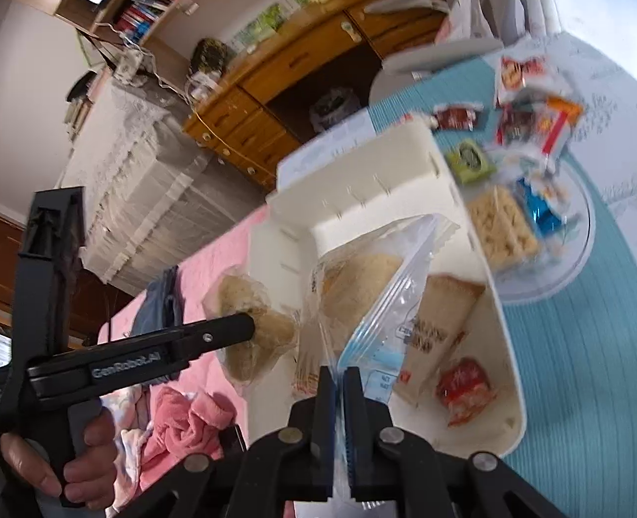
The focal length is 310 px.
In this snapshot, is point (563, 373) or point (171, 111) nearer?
point (563, 373)

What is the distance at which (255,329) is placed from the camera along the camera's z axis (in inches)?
7.89

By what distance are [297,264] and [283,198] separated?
96 millimetres

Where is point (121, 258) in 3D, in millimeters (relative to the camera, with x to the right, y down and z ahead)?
(-1350, -44, 1758)

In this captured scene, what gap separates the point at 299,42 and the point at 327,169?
874 mm

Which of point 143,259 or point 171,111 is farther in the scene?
point 143,259

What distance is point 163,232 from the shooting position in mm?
1581

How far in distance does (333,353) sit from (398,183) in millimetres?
290

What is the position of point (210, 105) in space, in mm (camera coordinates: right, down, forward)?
(-449, -646, 1087)

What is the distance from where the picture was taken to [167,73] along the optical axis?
1139 millimetres

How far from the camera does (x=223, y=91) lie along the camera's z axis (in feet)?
3.427

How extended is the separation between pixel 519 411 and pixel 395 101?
0.484m

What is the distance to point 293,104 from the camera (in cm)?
135.5

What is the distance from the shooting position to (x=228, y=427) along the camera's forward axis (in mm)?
589

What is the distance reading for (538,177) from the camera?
0.798ft

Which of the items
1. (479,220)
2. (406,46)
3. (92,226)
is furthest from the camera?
(92,226)

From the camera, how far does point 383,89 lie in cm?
83.4
